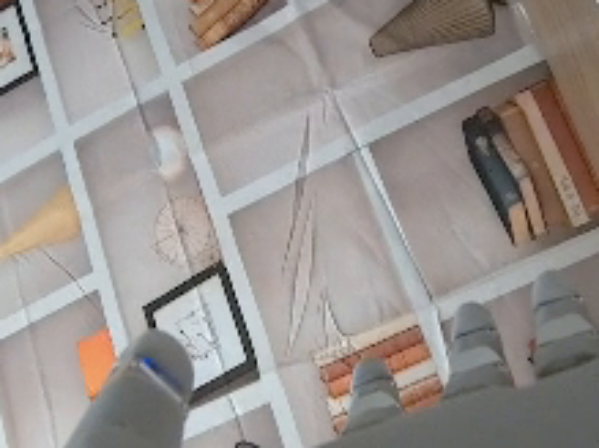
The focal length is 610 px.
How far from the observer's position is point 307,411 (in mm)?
539

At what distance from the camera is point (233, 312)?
22.85 inches

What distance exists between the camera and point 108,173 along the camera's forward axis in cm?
66.0

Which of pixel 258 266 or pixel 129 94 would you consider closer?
pixel 258 266

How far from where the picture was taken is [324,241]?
0.570m

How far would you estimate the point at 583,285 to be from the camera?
1.648 feet

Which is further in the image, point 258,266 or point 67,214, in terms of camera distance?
point 67,214

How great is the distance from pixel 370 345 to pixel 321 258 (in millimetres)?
88

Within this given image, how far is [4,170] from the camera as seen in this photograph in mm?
706

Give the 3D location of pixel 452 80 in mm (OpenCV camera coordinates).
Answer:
(146, -124, 570)

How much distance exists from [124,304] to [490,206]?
368 mm

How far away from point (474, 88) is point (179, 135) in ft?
0.987

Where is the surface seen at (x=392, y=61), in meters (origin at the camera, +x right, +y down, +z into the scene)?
(0.092, -0.144, 0.590)

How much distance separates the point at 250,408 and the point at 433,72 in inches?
13.27

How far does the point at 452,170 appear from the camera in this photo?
55.1 centimetres

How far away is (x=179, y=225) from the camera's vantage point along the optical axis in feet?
2.037

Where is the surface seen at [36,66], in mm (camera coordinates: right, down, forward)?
(-296, -163, 723)

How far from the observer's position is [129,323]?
61.4 cm

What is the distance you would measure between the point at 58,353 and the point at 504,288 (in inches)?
17.51

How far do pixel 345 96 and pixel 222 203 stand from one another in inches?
6.11
